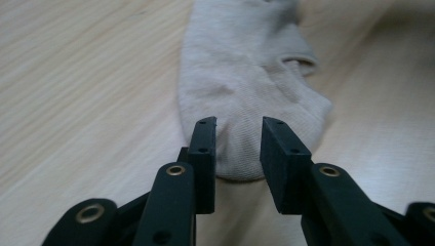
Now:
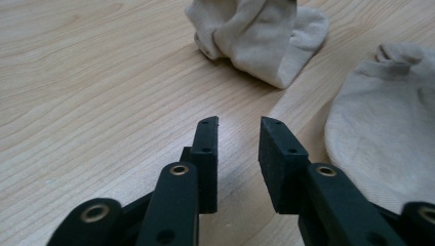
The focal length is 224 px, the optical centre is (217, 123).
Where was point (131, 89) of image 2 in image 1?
[32, 85]
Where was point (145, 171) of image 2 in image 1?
[48, 170]
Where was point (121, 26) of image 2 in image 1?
[18, 16]
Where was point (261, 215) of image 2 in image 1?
hidden
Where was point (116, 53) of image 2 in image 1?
[13, 48]
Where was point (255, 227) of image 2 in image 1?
hidden
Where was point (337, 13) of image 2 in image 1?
out of view
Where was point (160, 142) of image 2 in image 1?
[65, 136]
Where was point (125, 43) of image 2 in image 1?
[24, 35]
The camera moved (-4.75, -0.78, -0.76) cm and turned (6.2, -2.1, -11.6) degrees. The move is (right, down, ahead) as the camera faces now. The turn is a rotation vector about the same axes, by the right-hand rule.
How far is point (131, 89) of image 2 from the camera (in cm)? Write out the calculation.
Same point in image 1: (32, 85)
Lens distortion: small
Corrected for the turn = (32, 85) rotated by (-6.2, 2.1, 11.6) degrees = (57, 76)
Parallax in x = 57 - 131 = -74 px
Pixels from centre = 57 - 217 = -160 px
Depth = (focal length · move right - pixels from centre · move ahead) / parallax = (224 · (-4.75) - (-160) · (-0.76)) / (-74) = (-1064 - 121.6) / (-74) = -1185.6 / (-74) = 16.0 cm
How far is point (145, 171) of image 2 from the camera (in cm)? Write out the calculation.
Same point in image 1: (48, 170)
Lens distortion: small
Corrected for the turn = (48, 170) rotated by (-6.2, 2.1, 11.6) degrees = (49, 160)
Parallax in x = 49 - 145 = -96 px
Pixels from centre = 49 - 217 = -168 px
Depth = (focal length · move right - pixels from centre · move ahead) / parallax = (224 · (-4.75) - (-168) · (-0.76)) / (-96) = (-1064 - 127.68) / (-96) = -1191.68 / (-96) = 12.4 cm
